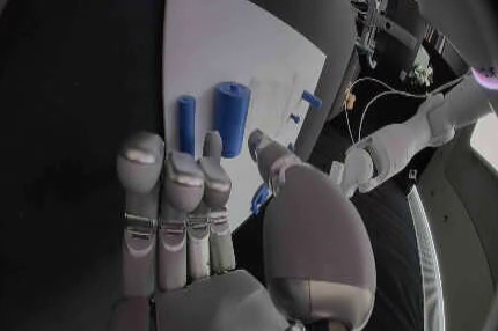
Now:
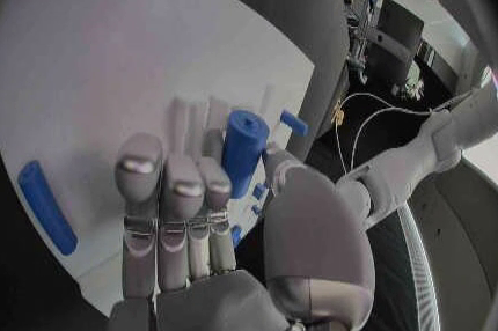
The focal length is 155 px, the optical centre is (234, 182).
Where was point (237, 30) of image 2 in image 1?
[282, 39]
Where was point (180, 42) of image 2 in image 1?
[257, 46]
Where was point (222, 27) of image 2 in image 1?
[275, 38]
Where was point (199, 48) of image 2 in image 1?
[264, 50]
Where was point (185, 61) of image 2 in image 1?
[258, 57]
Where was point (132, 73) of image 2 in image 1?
[236, 60]
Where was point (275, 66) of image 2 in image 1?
[299, 59]
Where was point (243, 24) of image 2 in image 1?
[285, 35]
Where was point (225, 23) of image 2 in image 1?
[276, 35]
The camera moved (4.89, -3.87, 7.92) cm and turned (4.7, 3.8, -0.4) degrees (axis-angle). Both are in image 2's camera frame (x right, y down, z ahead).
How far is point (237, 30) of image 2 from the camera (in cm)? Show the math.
Same point in image 1: (282, 39)
Lens distortion: too large to triangulate
Depth: about 10.0 cm
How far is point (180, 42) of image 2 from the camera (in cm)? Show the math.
Same point in image 1: (257, 46)
Lens distortion: too large to triangulate
Depth: about 7.6 cm
